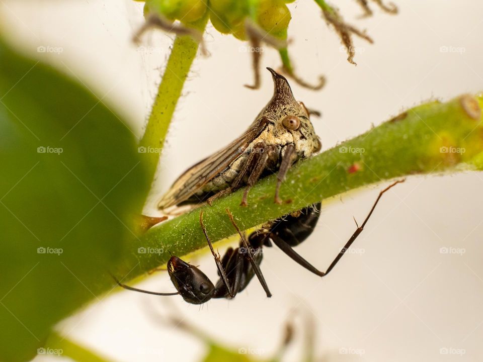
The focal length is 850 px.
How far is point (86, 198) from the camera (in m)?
0.030
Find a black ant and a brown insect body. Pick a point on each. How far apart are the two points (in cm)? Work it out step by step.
Black ant: at (251, 256), depth ≈ 3.5 cm
Brown insect body: at (252, 152), depth ≈ 3.1 cm
Gap in the image plane ≈ 0.4 cm
Depth gap = 3.5 − 3.1 = 0.4 cm
Total distance = √(gap in the image plane² + depth gap²) = √(0.4² + 0.4²) = 0.6 cm
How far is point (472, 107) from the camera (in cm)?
2.3
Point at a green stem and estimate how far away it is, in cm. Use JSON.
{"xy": [169, 96], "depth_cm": 3.1}
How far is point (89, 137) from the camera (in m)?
0.030
